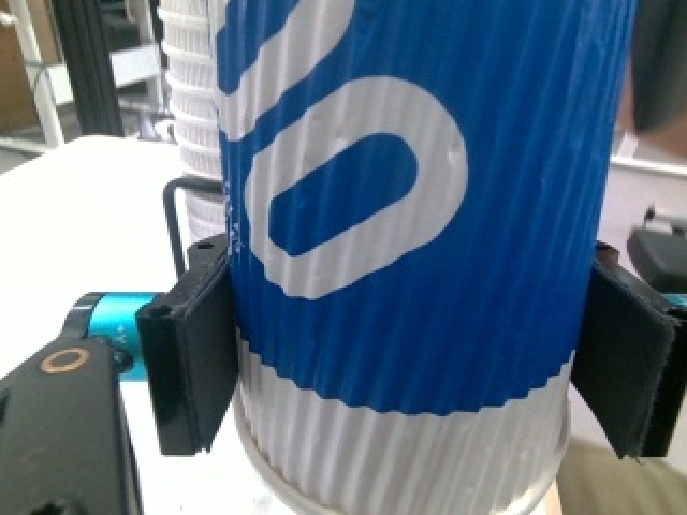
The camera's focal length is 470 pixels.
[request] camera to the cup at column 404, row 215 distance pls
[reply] ~6.0 cm
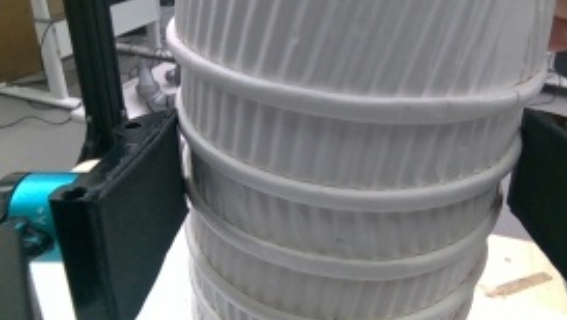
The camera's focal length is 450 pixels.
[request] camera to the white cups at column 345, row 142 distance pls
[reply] ~6.6 cm
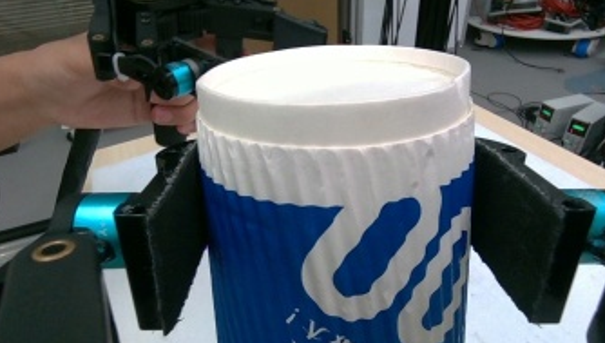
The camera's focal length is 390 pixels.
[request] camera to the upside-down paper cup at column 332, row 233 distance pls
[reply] ~7.1 cm
